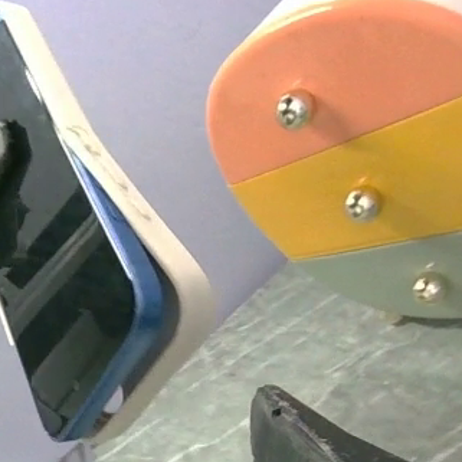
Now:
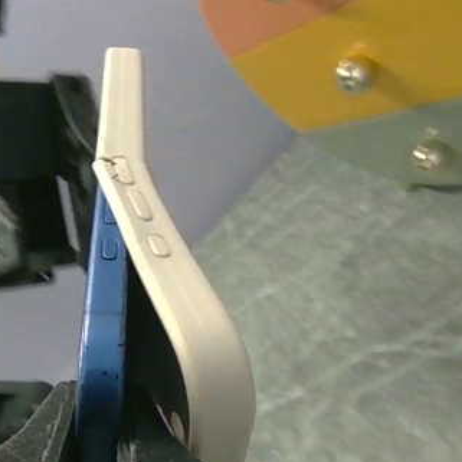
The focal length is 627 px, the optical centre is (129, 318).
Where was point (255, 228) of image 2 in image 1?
[234, 358]
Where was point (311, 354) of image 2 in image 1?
out of view
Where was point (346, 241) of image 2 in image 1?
[334, 371]
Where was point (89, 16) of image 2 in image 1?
hidden
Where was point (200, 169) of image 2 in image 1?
hidden
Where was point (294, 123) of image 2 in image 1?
[289, 251]
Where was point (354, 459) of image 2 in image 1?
out of view
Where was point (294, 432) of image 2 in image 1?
out of view
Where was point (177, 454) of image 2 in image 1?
on the gripper
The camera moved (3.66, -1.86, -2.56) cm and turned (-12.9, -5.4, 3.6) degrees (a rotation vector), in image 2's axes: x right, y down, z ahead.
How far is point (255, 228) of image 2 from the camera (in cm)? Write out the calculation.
Same point in image 1: (234, 358)
Lens distortion: small
Without the rotation = (234, 358) rotated by (12.9, 5.4, -3.6) degrees = (296, 206)
Parallax in x = 296 − 255 = 41 px
Pixels from centre = 296 − 129 = 167 px
Depth = (focal length × move right − pixels from centre × move ahead) ÷ parallax = (627 × 3.66 − 167 × (-2.56)) ÷ 41 = (2294.82 − (-427.52)) ÷ 41 = 2722.34 ÷ 41 = 66.4 cm
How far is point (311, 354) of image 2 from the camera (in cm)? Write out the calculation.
Same point in image 1: out of view, so can't triangulate
Estimated depth ≈ 47.6 cm
